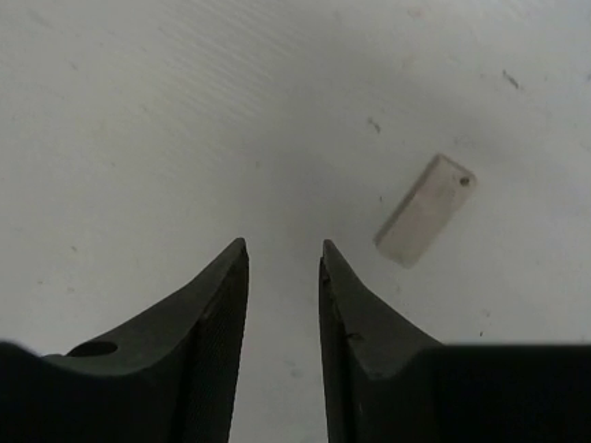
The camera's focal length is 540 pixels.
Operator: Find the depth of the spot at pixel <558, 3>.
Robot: 0.207 m
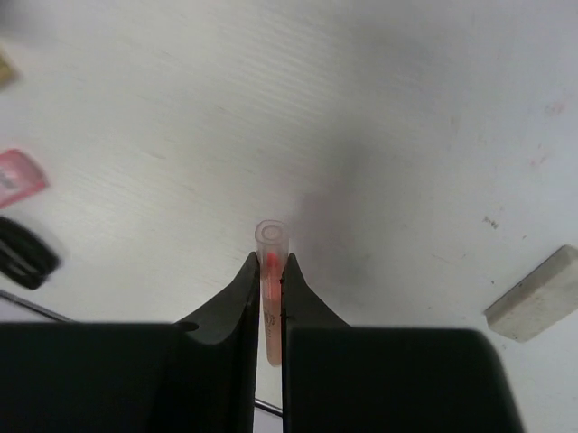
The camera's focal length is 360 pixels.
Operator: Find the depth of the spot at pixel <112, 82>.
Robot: 0.160 m
